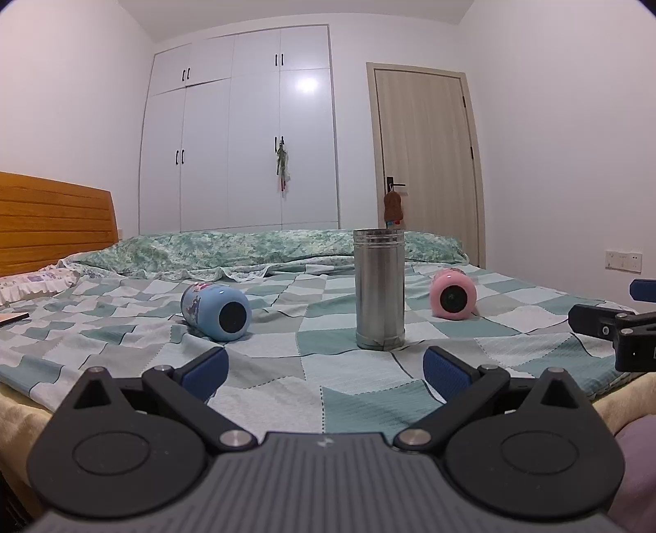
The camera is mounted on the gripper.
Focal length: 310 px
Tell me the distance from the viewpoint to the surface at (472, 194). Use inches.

90.1 in

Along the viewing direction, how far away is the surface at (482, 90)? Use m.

2.026 m

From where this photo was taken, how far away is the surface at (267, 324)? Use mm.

504 mm

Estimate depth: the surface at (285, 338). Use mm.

418 mm

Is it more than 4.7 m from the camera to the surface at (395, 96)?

no

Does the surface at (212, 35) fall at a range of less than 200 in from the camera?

yes

